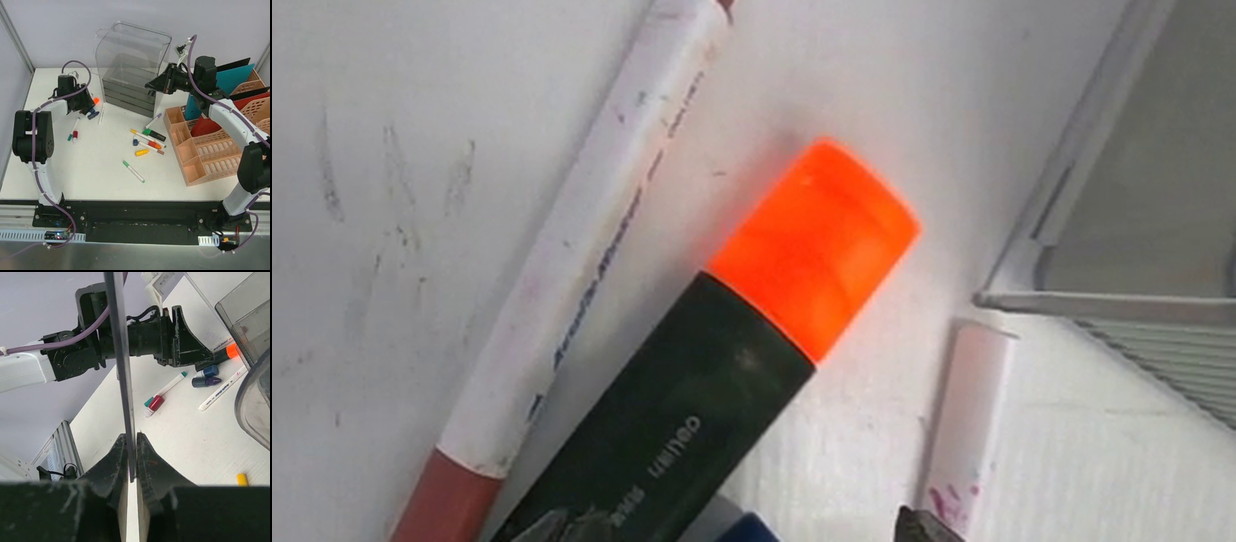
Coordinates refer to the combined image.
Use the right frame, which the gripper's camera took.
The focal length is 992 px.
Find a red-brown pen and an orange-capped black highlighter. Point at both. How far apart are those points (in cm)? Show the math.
Red-brown pen: at (555, 285), depth: about 15.9 cm
Orange-capped black highlighter: at (727, 390), depth: about 16.6 cm
Offset across the image: about 3.2 cm
Depth offset = 16.6 - 15.9 = 0.7 cm
Total distance = sqrt(offset across the image^2 + depth offset^2) = sqrt(3.2^2 + 0.7^2) = 3.3 cm
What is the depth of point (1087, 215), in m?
0.18
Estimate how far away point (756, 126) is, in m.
0.18
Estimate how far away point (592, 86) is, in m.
0.17
